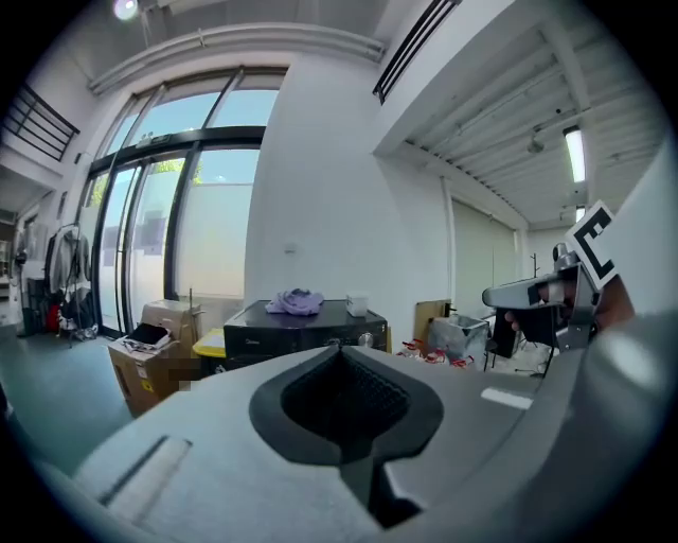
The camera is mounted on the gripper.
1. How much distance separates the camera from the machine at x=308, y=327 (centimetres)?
I'd estimate 50.6 cm.
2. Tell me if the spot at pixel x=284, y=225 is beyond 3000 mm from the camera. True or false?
false
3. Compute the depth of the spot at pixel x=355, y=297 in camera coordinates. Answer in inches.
Roughly 24.3 in from the viewpoint.
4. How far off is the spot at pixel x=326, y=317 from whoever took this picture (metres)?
Somewhere near 0.620 m.
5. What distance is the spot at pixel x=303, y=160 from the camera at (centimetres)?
Around 132.1 cm.
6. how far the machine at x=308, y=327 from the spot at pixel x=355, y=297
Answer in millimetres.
~214 mm
